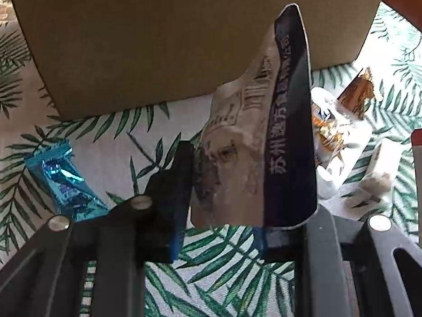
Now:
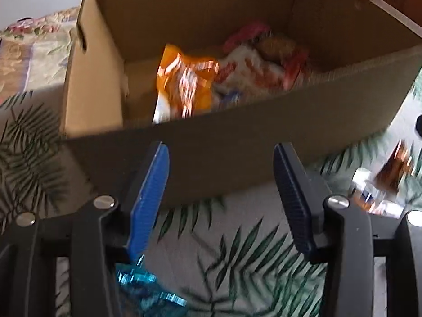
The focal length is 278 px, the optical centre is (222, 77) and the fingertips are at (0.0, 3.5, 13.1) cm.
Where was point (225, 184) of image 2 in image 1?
[170, 87]
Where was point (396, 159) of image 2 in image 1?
[359, 78]
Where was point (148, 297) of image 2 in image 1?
[70, 191]
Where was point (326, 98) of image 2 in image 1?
out of view
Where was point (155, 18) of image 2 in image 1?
out of view
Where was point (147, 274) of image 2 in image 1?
[74, 174]
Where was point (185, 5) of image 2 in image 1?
out of view
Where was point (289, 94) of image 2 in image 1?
out of view
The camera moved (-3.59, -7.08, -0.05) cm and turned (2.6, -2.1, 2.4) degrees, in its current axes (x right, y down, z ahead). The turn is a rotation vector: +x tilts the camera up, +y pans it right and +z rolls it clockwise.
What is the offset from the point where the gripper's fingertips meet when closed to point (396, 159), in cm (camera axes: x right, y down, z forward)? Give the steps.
Match in image 1: (359, 78)
Lens distortion: too large to triangulate
Depth by eye: about 21.8 cm
Right of the camera: about 16.6 cm
Down from the camera: about 7.7 cm
Offset = (right, down, depth) - fingertips = (16.6, 7.7, 21.8) - (0.0, 3.5, 13.1) = (16.6, 4.2, 8.7) cm
Between the fingers? no
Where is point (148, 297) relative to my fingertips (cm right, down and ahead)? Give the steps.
Match in image 1: (70, 191)
Lens distortion: too large to triangulate
Depth by eye: about 14.6 cm
Right of the camera: about -5.2 cm
Down from the camera: about 15.6 cm
Offset = (right, down, depth) - fingertips = (-5.2, 15.6, 14.6) - (0.0, 3.5, 13.1) = (-5.2, 12.1, 1.5) cm
Between the fingers? no
